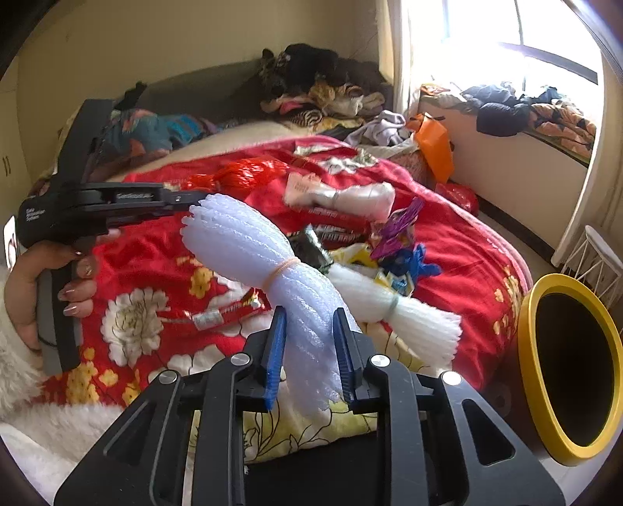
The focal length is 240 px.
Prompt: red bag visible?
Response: Yes

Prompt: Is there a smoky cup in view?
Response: No

